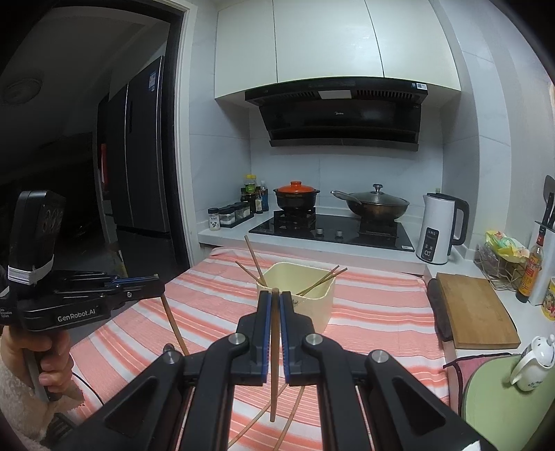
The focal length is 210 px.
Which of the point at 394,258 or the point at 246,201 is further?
the point at 246,201

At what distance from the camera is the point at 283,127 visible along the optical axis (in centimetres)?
110.9

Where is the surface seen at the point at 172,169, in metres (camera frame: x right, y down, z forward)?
(-0.477, -0.331, 0.888)

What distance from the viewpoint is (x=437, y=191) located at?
0.97 metres

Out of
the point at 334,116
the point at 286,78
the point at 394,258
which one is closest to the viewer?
the point at 394,258

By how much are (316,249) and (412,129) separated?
82.2cm

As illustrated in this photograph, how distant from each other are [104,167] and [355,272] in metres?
1.95

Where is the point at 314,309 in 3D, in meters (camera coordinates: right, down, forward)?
(0.082, 0.141, 0.413)

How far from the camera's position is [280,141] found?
47.74 inches

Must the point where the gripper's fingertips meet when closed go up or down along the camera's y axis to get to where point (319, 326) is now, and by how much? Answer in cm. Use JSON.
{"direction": "down", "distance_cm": 15.5}

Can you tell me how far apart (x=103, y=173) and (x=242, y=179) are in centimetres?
128.6

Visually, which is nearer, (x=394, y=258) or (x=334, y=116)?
(x=394, y=258)

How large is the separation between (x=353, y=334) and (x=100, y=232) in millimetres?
4682

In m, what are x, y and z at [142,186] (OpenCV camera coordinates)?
(-0.790, -0.319, 1.077)

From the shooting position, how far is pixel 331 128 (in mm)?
1015

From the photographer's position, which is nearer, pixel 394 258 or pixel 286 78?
pixel 394 258

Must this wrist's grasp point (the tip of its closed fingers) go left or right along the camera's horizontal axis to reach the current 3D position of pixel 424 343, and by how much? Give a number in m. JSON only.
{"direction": "right", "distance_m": 0.353}

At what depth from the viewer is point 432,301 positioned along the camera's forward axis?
468 millimetres

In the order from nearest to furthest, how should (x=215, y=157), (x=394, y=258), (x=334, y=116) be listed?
1. (x=394, y=258)
2. (x=334, y=116)
3. (x=215, y=157)

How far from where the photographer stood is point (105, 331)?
1.392 ft

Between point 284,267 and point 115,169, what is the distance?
1.49 metres

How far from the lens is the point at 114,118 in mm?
1065

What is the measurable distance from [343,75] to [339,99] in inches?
7.24

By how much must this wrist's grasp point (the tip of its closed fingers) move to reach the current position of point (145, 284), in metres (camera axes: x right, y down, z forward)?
(-0.119, 0.005, 0.040)

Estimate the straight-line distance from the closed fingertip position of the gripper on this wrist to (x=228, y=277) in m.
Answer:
0.63

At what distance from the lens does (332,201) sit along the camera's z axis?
1.29 metres

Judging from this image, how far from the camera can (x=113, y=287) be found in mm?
140
